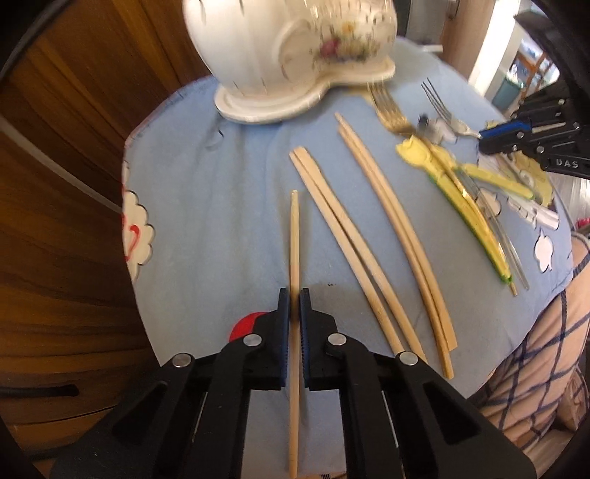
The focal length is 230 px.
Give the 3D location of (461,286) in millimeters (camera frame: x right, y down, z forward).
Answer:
(113, 30, 119)

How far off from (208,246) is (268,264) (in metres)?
0.043

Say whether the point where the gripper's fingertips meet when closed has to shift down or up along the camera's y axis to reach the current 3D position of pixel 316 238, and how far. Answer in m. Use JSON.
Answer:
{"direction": "up", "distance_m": 0.037}

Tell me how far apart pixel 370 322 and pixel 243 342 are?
77 millimetres

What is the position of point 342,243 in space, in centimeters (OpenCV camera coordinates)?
(3.1, 0.1, 13.7)

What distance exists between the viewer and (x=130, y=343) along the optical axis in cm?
27.3

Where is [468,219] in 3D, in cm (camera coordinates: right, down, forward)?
(12.6, -1.6, 12.6)

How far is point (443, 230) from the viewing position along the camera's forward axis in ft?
0.436

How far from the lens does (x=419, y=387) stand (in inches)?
1.95

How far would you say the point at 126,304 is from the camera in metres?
0.321

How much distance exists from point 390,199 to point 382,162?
1.32 inches

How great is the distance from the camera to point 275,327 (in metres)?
0.088

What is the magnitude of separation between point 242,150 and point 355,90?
134mm

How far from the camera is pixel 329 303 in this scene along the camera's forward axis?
0.127 m

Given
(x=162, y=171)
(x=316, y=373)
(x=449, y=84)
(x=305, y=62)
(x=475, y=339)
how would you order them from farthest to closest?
(x=449, y=84)
(x=162, y=171)
(x=305, y=62)
(x=475, y=339)
(x=316, y=373)

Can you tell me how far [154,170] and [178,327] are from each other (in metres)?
0.137

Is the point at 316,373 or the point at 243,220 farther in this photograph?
the point at 243,220

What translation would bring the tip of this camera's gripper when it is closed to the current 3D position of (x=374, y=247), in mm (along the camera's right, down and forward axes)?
(52, -31, 5)

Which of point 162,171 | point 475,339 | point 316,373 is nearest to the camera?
point 316,373

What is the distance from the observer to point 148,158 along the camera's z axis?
0.575 feet

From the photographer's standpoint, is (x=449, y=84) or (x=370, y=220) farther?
(x=449, y=84)

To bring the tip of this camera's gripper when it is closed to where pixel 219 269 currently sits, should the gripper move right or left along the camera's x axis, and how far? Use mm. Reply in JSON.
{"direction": "left", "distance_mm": 45}

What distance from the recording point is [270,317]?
9.4 centimetres

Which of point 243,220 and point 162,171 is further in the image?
point 162,171

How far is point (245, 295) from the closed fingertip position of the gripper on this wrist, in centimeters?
2.8

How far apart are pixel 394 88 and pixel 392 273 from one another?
0.206 metres

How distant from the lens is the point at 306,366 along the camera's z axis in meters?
0.069
